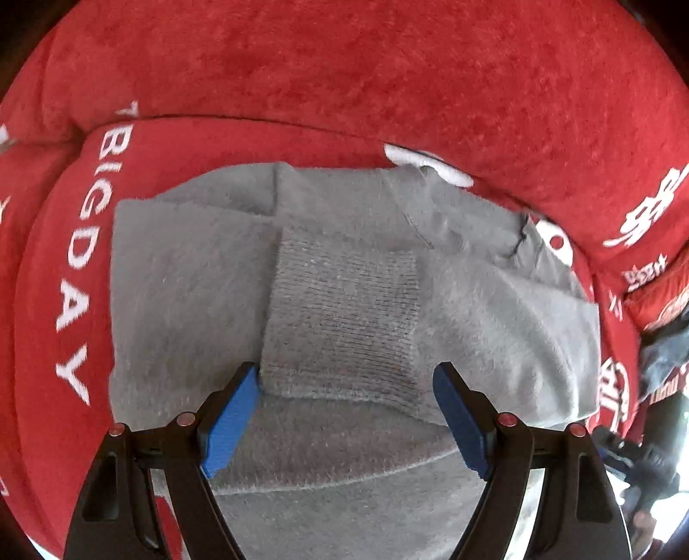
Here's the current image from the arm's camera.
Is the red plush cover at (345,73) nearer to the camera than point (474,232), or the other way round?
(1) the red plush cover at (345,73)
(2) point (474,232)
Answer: 1
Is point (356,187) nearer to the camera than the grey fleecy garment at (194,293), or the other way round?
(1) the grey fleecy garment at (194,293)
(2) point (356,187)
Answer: 1
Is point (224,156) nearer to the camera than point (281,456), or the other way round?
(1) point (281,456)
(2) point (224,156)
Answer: 1
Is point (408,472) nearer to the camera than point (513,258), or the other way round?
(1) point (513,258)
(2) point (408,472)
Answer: 2
